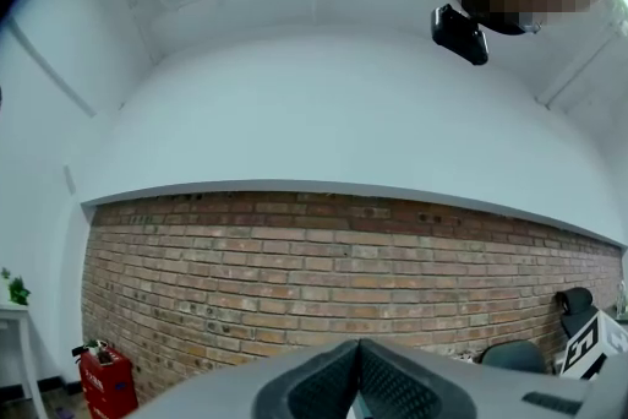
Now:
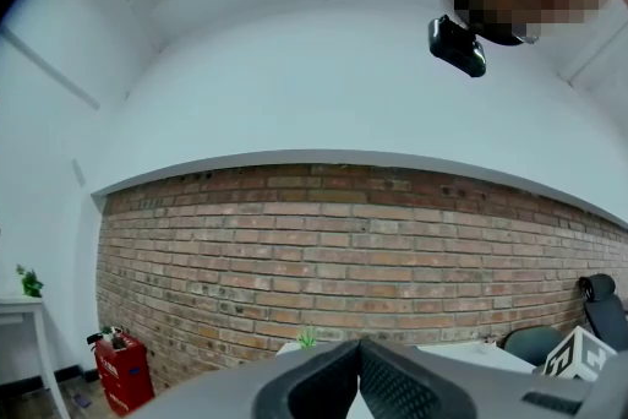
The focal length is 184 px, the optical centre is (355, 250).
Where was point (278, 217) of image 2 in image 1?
[265, 241]
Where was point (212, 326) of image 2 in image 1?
[199, 344]
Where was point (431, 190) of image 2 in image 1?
[409, 217]
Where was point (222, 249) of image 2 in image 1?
[210, 270]
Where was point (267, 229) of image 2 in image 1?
[254, 253]
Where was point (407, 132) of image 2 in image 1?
[386, 165]
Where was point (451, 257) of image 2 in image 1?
[427, 279]
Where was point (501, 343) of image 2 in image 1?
[478, 359]
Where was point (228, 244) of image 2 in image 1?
[216, 265]
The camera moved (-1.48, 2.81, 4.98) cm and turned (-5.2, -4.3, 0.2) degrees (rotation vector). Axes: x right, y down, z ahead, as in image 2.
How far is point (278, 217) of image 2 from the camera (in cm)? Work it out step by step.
Match in image 1: (265, 241)
Lens distortion: small
With the camera's turn undone = (265, 241) rotated by (5.2, 4.3, -0.2) degrees = (281, 225)
Shift in y = 225 - 217 = 8 px, too small to triangulate
Depth by eye ≈ 67.9 cm
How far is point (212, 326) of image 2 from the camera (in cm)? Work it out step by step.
Match in image 1: (199, 344)
Lens distortion: too large to triangulate
Depth by eye ≈ 62.5 cm
